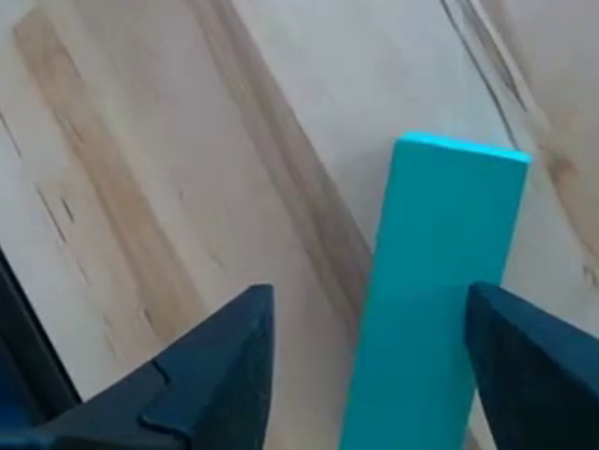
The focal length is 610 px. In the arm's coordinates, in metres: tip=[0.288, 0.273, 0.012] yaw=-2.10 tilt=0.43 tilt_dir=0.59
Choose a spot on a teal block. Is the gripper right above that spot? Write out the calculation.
Teal block: at (435, 316)
Going straight down, the gripper lands at: (393, 299)
Offset right in the image ≈ 0.008 m
Offset up in the image ≈ -0.002 m
Image right, in the arm's axes = (cos(yaw), sin(yaw)) = (cos(-2.10), sin(-2.10)) = (-0.505, -0.863)
Image up, in the arm's axes = (-sin(yaw), cos(yaw)) = (0.863, -0.505)
Move = offset right × image right + offset up × image up = 0.008 × (-0.505, -0.863) + (-0.002) × (0.863, -0.505) = (-0.006, -0.006) m
Goal = tip + move = (0.288, 0.273) + (-0.006, -0.006) = (0.282, 0.267) m
Length of the move = √((-0.006)² + (-0.006)²) = 0.008 m
Lined up (within 0.02 m)? 0.008 < 0.02, so yes
